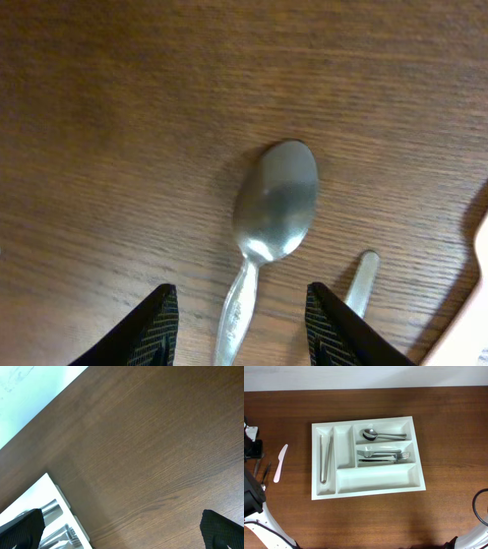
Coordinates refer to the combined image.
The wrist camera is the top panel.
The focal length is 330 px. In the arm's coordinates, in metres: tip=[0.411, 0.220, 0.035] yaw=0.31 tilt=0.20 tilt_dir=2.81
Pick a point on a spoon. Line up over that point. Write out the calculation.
Spoon: at (273, 204)
Going straight down, the gripper lands at: (255, 244)
Gap right in the image ≈ 0.006 m
Gap up in the image ≈ 0.017 m
Image right, in the arm's axes = (cos(yaw), sin(yaw)) = (cos(0.31), sin(0.31)) = (0.952, 0.305)
Image up, in the arm's axes = (-sin(yaw), cos(yaw)) = (-0.305, 0.952)
Move = gap right * image right + gap up * image up = 0.006 * (0.952, 0.305) + 0.017 * (-0.305, 0.952) = (0.001, 0.018) m
Goal = tip + move = (0.411, 0.220) + (0.001, 0.018) = (0.412, 0.238) m
Length of the move = sqrt(0.001^2 + 0.018^2) = 0.018 m
Already lined up (within 0.02 m)? 0.018 < 0.02, so yes
